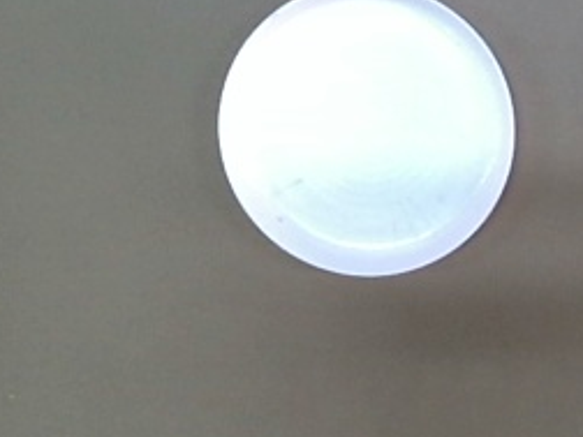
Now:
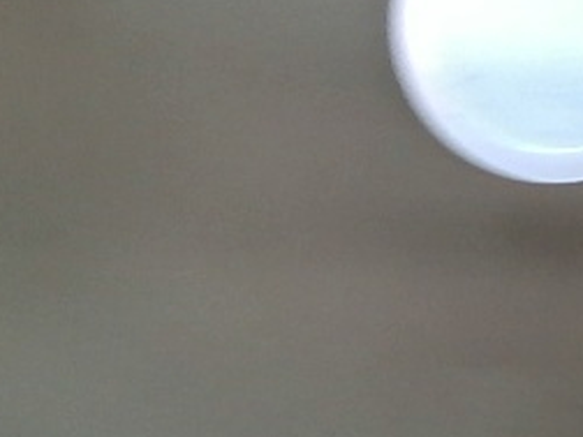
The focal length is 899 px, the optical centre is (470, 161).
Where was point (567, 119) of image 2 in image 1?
[386, 216]
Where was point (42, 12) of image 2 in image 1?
out of view
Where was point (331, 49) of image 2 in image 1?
[158, 164]
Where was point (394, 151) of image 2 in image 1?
[224, 258]
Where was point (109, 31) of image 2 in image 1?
out of view
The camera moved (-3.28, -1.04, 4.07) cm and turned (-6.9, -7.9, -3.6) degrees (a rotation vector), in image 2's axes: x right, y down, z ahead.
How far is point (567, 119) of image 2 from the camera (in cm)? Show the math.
Same point in image 1: (386, 216)
Lens distortion: small
Corrected for the turn = (386, 216) rotated by (6.9, 7.9, 3.6) degrees = (510, 106)
Parallax in x = 510 − 567 = -57 px
Pixels from centre = 510 − 470 = 40 px
Depth = (focal length × move right − pixels from centre × move ahead) ÷ parallax = (899 × (-3.28) − 40 × 4.07) ÷ (-57) = (-2948.72 − 162.8) ÷ (-57) = -3111.52 ÷ (-57) = 54.6 cm
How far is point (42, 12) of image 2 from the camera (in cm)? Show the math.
Same point in image 1: out of view, so can't triangulate
Depth by eye ≈ 58.7 cm
